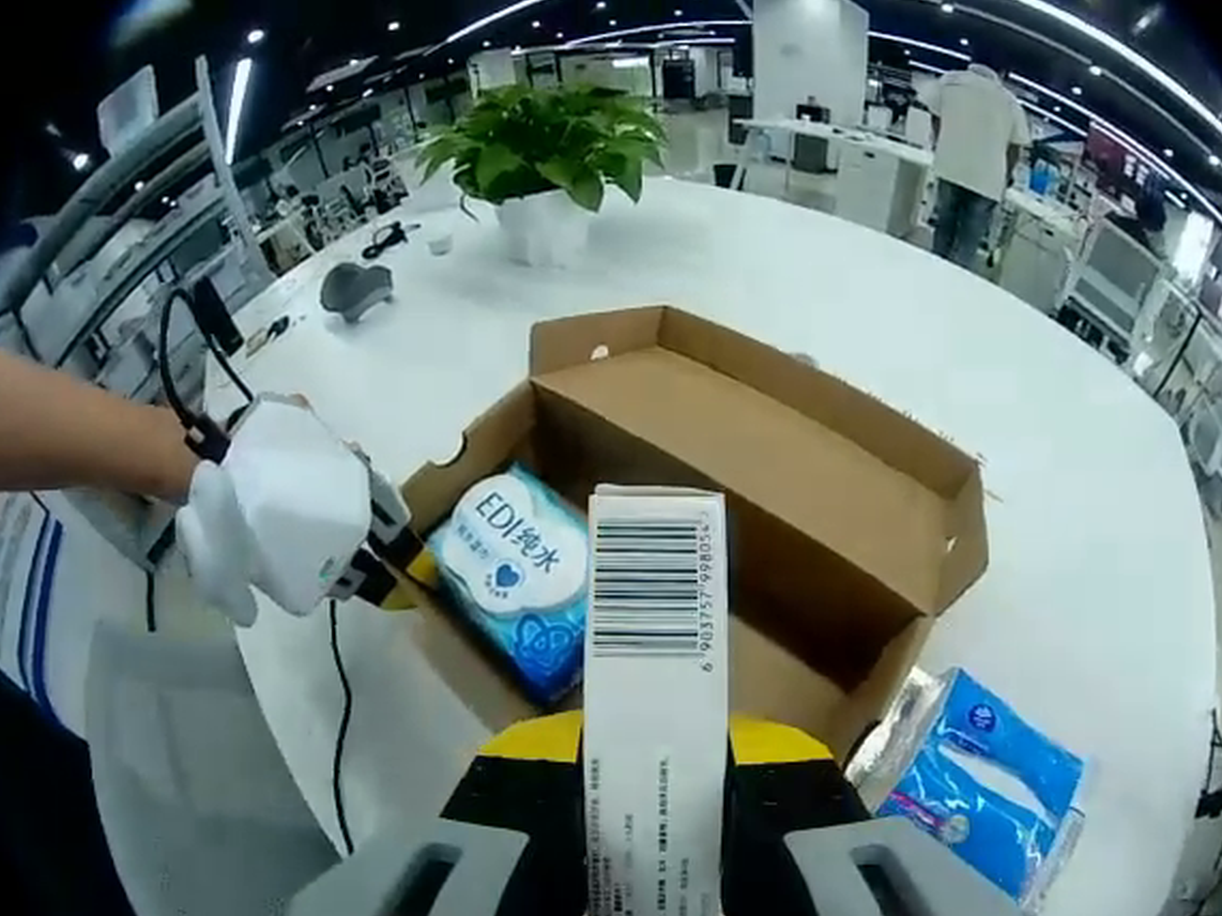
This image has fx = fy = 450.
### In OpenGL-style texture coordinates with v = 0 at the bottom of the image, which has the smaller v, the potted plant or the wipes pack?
the wipes pack

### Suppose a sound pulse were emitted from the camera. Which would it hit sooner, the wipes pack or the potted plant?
the wipes pack

